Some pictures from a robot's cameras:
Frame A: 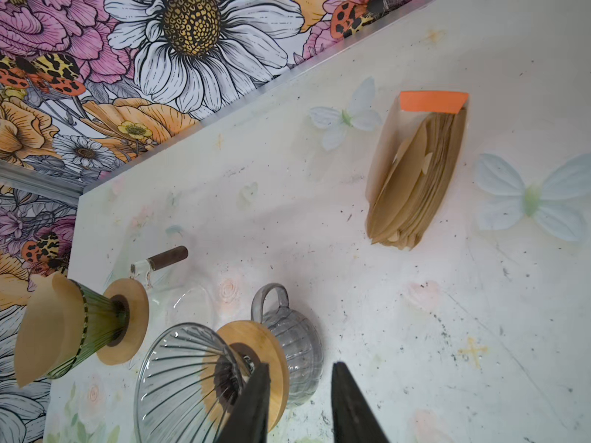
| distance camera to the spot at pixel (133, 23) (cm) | 38.8 |
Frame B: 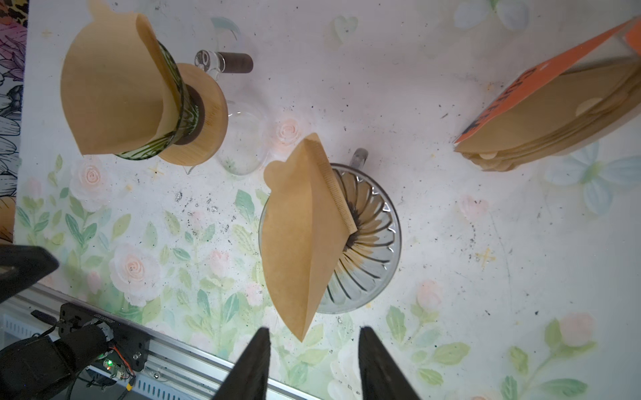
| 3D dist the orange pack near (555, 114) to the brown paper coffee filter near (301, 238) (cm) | 28.1 |
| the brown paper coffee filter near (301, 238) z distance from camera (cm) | 13.2 |
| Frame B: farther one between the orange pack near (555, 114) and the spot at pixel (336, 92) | spot at pixel (336, 92) |
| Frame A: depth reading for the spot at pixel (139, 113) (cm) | 54.0 |
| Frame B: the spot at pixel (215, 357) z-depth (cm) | 40.1 |
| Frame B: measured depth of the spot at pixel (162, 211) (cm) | 39.7 |
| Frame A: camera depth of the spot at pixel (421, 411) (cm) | 24.8 |
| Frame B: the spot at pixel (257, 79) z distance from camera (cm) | 34.8 |
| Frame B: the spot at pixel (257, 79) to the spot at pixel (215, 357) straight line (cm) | 44.8 |
